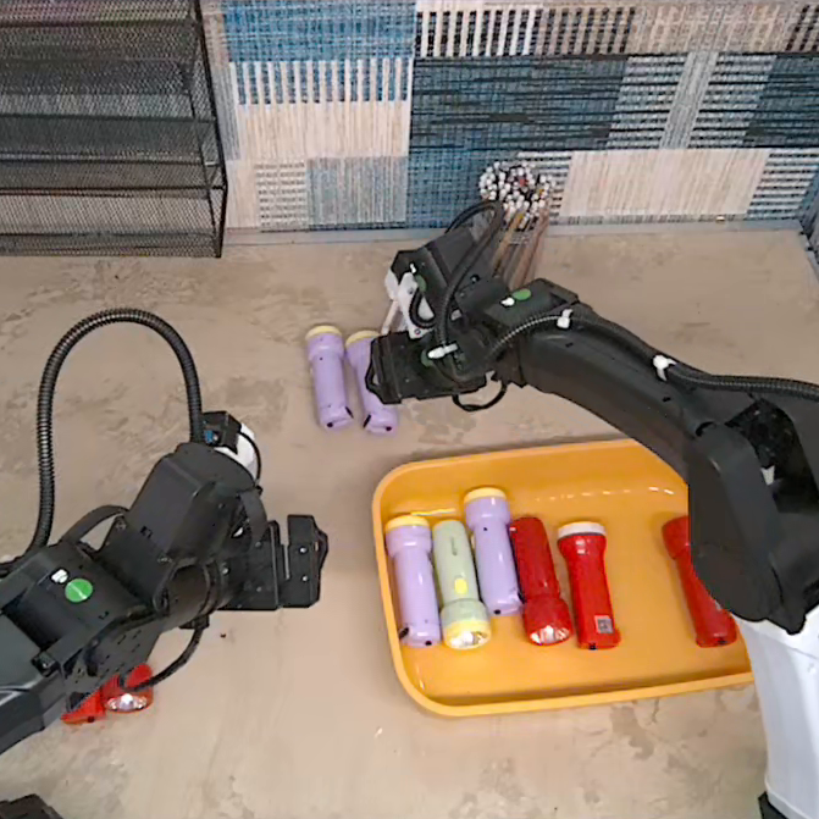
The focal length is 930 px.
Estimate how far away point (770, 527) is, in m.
0.557
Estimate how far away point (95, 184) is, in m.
1.189
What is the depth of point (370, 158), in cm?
117.8
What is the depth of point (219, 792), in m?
0.808
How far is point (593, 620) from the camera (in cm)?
86.5
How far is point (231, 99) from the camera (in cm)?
110.9
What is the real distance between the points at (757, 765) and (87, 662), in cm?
61.8
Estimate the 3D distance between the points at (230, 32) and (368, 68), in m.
0.163
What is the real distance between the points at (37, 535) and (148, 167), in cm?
66.5
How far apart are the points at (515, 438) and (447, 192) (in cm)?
36.2
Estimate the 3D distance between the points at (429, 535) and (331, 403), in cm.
18.9
